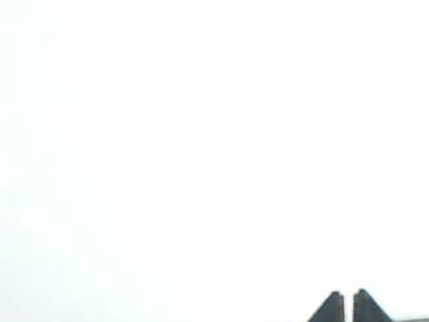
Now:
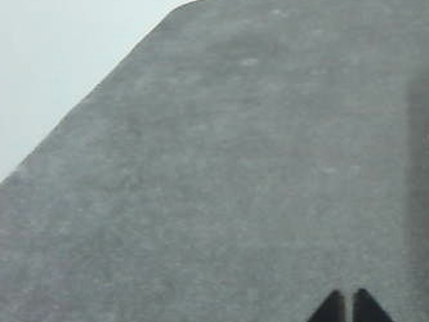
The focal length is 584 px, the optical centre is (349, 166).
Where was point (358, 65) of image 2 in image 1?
out of view
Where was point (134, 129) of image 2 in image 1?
out of view
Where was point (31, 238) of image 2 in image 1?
out of view
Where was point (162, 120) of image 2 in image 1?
out of view
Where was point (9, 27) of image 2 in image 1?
out of view
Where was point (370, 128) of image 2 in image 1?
out of view
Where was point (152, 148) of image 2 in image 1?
out of view
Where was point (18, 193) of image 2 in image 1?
out of view
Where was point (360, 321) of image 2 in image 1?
on the gripper
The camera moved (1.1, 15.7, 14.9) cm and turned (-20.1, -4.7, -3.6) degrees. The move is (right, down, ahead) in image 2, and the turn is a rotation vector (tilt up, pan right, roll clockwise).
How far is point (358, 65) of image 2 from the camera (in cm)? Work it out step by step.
In image 1: out of view, so can't triangulate
Estimated depth ≈ 51.8 cm
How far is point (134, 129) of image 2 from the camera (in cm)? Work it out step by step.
In image 1: out of view, so can't triangulate
Estimated depth ≈ 45.2 cm
